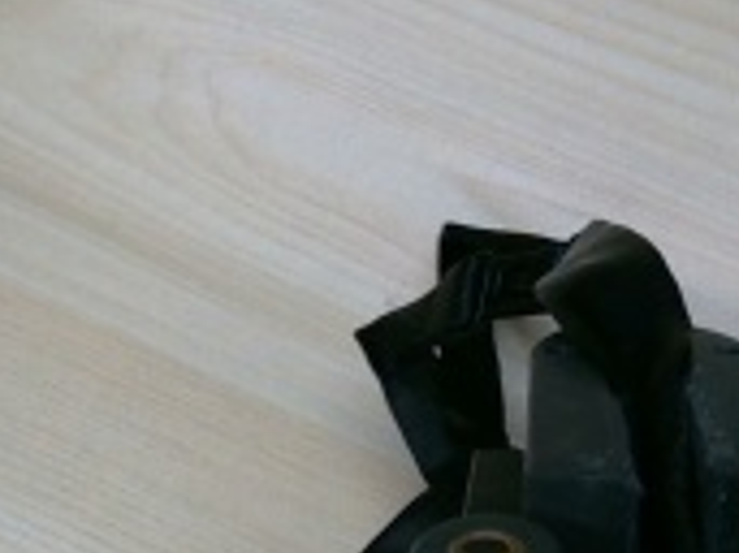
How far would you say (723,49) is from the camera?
9.34 inches

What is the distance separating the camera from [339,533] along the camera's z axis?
214mm

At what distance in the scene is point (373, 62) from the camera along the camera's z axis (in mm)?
251

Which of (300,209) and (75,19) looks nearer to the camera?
(300,209)

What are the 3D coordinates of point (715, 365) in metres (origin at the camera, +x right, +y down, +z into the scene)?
(0.038, 0.010, 0.100)

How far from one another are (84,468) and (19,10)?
0.404 ft

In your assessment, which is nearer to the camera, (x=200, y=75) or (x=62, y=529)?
(x=62, y=529)

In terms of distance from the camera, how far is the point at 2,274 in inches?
9.75

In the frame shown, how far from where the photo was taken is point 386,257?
234 millimetres

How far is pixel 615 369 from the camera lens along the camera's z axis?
9.9cm

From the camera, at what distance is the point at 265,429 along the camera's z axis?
0.738 ft

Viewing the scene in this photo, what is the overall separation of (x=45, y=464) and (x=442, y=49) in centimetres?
13.9

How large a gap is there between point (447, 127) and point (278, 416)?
8.3 cm

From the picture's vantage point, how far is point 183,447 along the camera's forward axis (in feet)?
0.74

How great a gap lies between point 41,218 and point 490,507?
0.630 ft

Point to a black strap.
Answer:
[473, 334]

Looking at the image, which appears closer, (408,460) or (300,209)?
(408,460)

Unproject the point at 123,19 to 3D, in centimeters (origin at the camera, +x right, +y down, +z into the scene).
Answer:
(-6.2, -6.6, 26.6)
